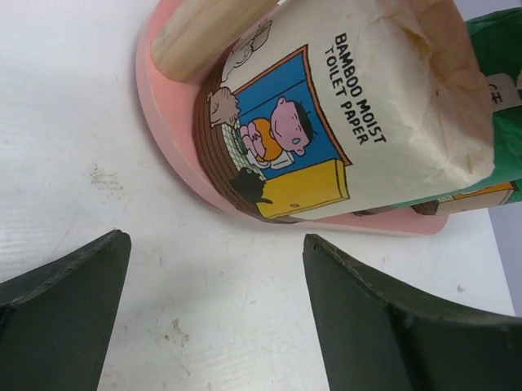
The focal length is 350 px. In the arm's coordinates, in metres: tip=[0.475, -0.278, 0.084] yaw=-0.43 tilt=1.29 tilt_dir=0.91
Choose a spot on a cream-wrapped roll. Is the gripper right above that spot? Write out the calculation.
Cream-wrapped roll: at (344, 109)
Where the gripper would land: (144, 259)
Gap right in the picture ≈ 0.017 m
Gap up in the picture ≈ 0.041 m
Picture right, in the arm's axes = (cos(yaw), sin(yaw)) = (cos(-0.43), sin(-0.43)) = (0.909, -0.417)
Picture up, in the arm's axes = (-sin(yaw), cos(yaw)) = (0.417, 0.909)
Move = gap right · picture right + gap up · picture up = 0.017 · (0.909, -0.417) + 0.041 · (0.417, 0.909) = (0.033, 0.030) m
Goal = tip + move = (0.475, -0.278) + (0.033, 0.030) = (0.508, -0.248) m
Length of the move = √(0.033² + 0.030²) = 0.045 m
Lined up (within 0.02 m)? 0.045 ≥ 0.02, so no
